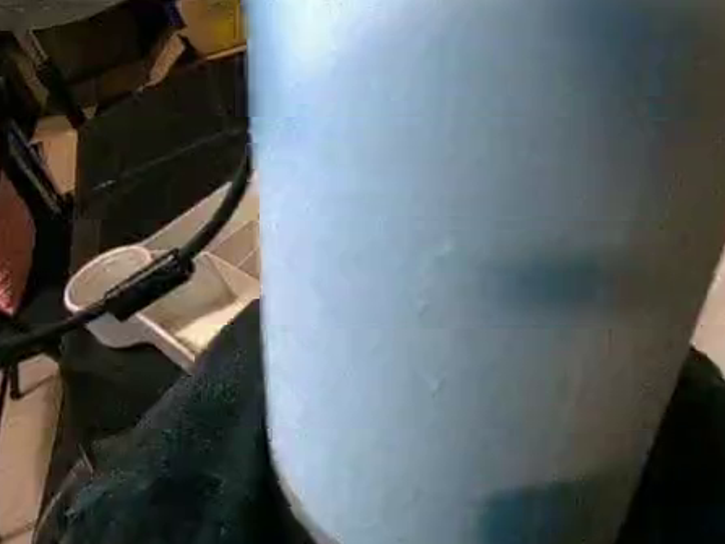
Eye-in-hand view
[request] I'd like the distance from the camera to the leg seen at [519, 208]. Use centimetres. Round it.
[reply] Approximately 5 centimetres.
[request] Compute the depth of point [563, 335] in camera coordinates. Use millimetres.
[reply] About 52 millimetres from the camera.
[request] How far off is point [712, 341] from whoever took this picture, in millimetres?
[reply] 225 millimetres.
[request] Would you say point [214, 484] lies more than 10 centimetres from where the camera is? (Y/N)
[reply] N.
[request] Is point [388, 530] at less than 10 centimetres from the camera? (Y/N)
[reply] Y.
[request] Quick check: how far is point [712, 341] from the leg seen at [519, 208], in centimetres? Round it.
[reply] Close to 21 centimetres.
